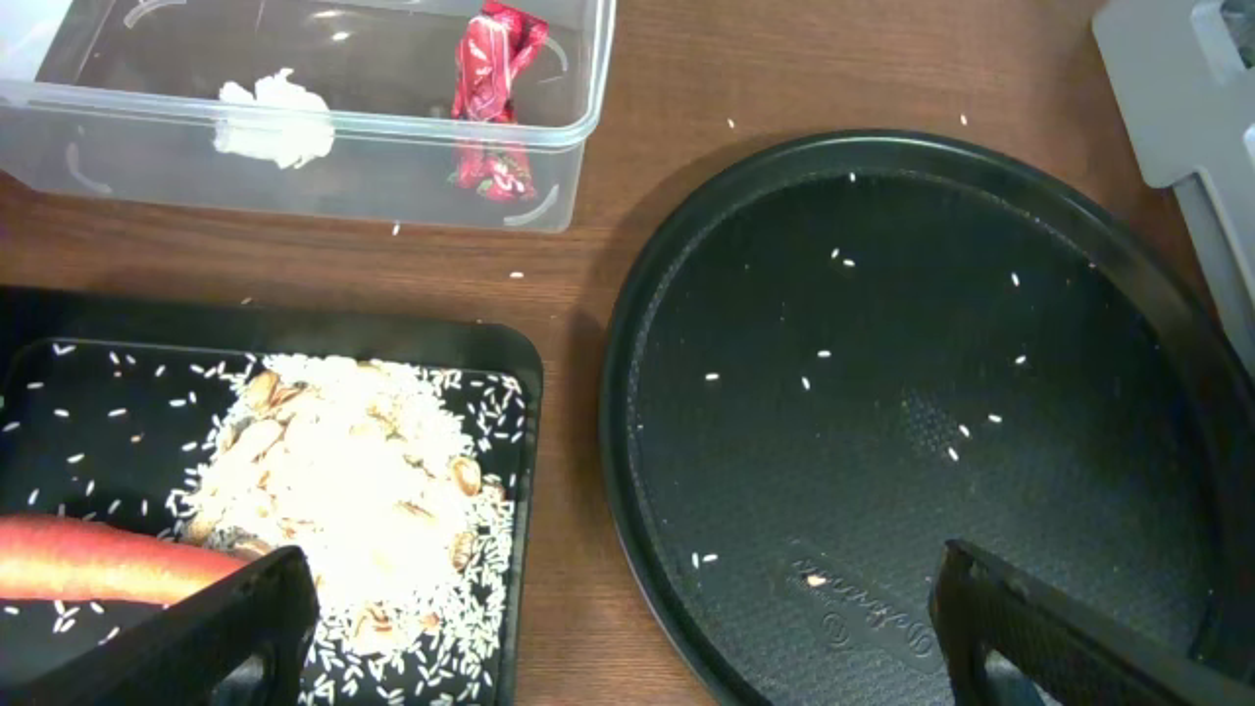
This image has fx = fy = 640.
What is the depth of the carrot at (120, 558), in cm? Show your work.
Physical size ≈ 2.6 cm
Edge pixels: (119, 598), (121, 531)
Size in pixels = √((121 - 119)² + (598 - 531)²) = 67 px
Distance = focal length × physical size / size in pixels = 640 × 2.6 / 67 = 24.8 cm
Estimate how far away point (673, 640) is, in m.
0.28
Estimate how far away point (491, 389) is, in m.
0.32
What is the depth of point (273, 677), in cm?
8.4
